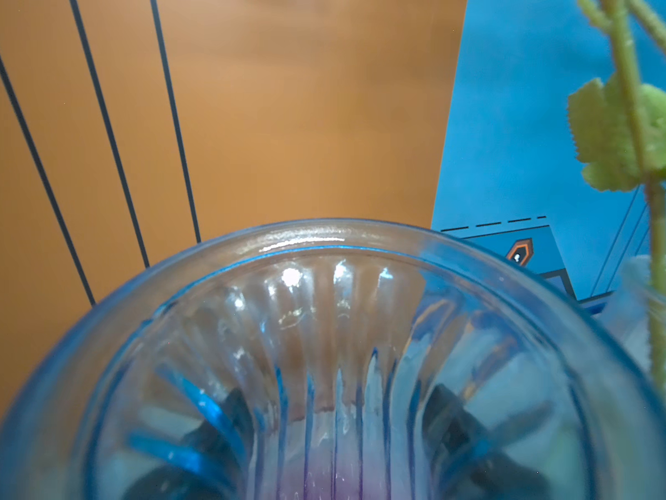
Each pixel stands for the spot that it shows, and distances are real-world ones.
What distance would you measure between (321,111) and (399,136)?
0.067 m

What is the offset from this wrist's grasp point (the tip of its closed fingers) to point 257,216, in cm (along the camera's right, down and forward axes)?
(-5.9, -7.3, 11.6)

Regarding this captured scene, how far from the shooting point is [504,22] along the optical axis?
0.211 meters

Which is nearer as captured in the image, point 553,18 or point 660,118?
point 660,118

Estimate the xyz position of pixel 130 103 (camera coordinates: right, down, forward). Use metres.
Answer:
(-0.116, -0.078, 0.162)

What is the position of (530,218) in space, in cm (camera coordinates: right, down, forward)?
(22.4, -3.4, 31.0)

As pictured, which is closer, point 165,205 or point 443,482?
point 443,482

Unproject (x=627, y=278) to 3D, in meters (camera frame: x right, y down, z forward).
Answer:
(0.123, 0.011, 0.114)

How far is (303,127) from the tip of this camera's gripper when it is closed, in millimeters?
166

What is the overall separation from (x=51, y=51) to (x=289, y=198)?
0.465 feet

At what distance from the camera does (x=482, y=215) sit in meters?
0.285

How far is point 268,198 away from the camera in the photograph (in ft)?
0.685

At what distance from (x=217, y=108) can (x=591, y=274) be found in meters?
0.518

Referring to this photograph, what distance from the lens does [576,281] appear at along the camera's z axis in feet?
1.291

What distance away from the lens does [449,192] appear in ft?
0.853

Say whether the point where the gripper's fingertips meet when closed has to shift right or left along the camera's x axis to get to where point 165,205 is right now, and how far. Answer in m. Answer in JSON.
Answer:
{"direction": "left", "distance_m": 0.113}

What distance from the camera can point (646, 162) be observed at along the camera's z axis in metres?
0.092

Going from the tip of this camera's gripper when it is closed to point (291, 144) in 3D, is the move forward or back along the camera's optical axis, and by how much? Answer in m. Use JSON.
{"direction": "forward", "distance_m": 0.103}

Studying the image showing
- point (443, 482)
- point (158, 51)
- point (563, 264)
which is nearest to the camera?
point (443, 482)

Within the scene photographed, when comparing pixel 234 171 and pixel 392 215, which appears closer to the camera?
pixel 234 171

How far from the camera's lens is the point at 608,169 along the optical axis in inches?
4.15

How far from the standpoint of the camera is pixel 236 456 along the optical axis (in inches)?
3.52

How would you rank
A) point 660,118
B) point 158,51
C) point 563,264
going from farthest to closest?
1. point 563,264
2. point 158,51
3. point 660,118

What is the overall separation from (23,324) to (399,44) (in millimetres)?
310

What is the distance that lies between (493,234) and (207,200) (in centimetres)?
28.3

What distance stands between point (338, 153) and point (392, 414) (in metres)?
0.165

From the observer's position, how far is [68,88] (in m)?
0.151
